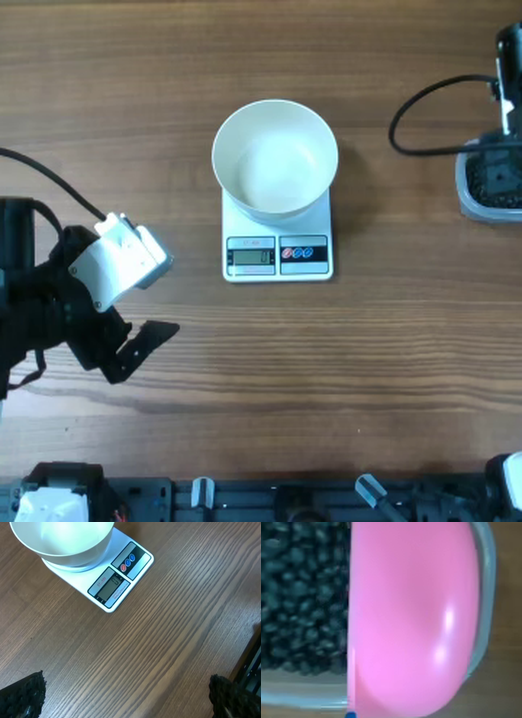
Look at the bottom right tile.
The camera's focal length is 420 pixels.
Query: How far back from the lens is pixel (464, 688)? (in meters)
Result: 0.334 m
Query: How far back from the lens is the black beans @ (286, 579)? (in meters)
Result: 0.223 m
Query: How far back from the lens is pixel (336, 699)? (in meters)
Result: 0.217 m
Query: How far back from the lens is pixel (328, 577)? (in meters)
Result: 0.228 m
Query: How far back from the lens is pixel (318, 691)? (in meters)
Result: 0.217 m
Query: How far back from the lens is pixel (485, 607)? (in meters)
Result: 0.250 m
